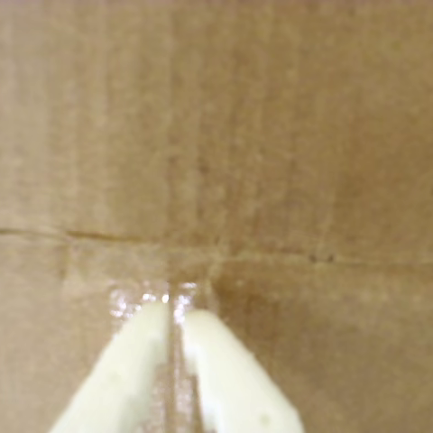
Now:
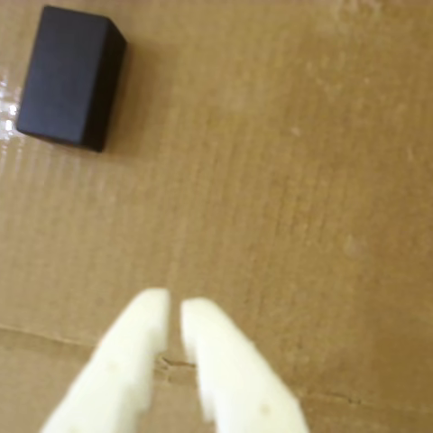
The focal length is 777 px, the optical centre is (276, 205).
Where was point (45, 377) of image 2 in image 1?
out of view
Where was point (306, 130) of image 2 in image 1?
out of view
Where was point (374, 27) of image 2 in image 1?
out of view
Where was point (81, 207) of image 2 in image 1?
out of view
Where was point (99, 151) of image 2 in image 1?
out of view
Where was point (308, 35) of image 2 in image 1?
out of view
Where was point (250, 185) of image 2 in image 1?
out of view
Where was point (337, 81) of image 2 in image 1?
out of view
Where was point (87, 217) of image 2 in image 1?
out of view
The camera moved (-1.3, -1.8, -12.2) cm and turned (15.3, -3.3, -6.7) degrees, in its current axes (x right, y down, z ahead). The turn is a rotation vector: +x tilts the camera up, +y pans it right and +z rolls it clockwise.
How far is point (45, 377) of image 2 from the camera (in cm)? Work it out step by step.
Same point in image 1: out of view, so can't triangulate
Depth by eye ≈ 23.8 cm
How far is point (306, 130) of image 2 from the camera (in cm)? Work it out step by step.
Same point in image 1: out of view, so can't triangulate
Depth by eye ≈ 24.7 cm
